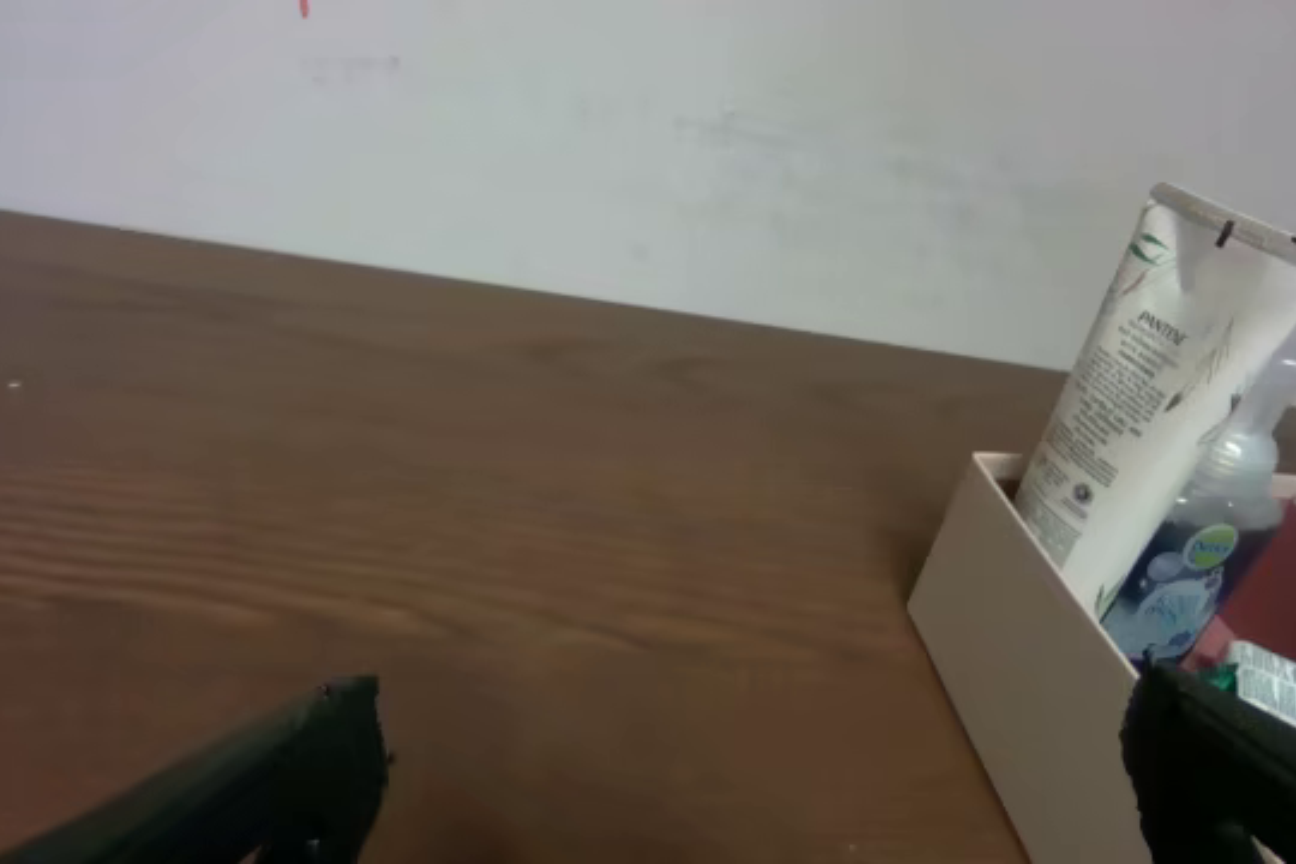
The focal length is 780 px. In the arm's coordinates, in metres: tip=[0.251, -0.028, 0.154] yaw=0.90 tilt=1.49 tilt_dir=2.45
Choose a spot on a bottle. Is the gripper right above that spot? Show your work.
Bottle: at (1210, 538)
Spot straight below the gripper: below the image
Error right in the image ~ 0.213 m
Error up in the image ~ 0.185 m
Image right, in the arm's axes = (cos(yaw), sin(yaw)) = (cos(0.90), sin(0.90)) = (0.622, 0.783)
Image up, in the arm's axes = (-sin(yaw), cos(yaw)) = (-0.783, 0.622)
Move = error right * image right + error up * image up = 0.213 * (0.622, 0.783) + 0.185 * (-0.783, 0.622) = (-0.012, 0.282) m
New position = tip + move = (0.251, -0.028) + (-0.012, 0.282) = (0.239, 0.254) m
Distance to move = sqrt((-0.012)**2 + 0.282**2) = 0.282 m
Lined up (within 0.02 m)? 0.282 >= 0.02, so no
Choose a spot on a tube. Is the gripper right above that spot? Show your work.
Tube: at (1222, 277)
Spot straight below the gripper: below the image
Error right in the image ~ 0.149 m
Error up in the image ~ 0.172 m
Image right, in the arm's axes = (cos(yaw), sin(yaw)) = (cos(0.90), sin(0.90)) = (0.622, 0.783)
Image up, in the arm's axes = (-sin(yaw), cos(yaw)) = (-0.783, 0.622)
Move = error right * image right + error up * image up = 0.149 * (0.622, 0.783) + 0.172 * (-0.783, 0.622) = (-0.042, 0.224) m
New position = tip + move = (0.251, -0.028) + (-0.042, 0.224) = (0.209, 0.196) m
Distance to move = sqrt((-0.042)**2 + 0.224**2) = 0.228 m
Lined up (within 0.02 m)? 0.228 >= 0.02, so no
